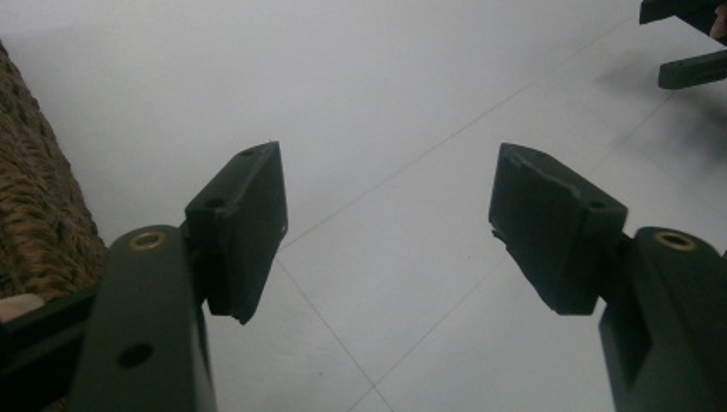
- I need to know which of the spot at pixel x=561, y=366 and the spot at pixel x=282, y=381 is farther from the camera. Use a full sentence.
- Between the spot at pixel x=561, y=366 and the spot at pixel x=282, y=381, the more distant from the lens is the spot at pixel x=561, y=366.
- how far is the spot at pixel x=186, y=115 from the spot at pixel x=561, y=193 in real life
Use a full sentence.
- From the spot at pixel x=561, y=193 to the spot at pixel x=186, y=115 it is 248 millimeters.
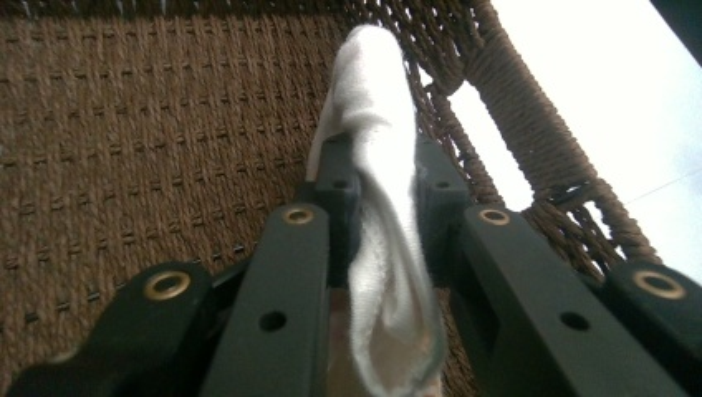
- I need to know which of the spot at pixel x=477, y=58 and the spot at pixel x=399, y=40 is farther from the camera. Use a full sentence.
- Between the spot at pixel x=477, y=58 and the spot at pixel x=399, y=40, the more distant from the lens is the spot at pixel x=399, y=40.
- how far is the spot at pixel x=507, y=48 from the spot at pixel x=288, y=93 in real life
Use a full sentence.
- From the spot at pixel x=288, y=93 to the spot at pixel x=507, y=48 it is 140 millimeters.
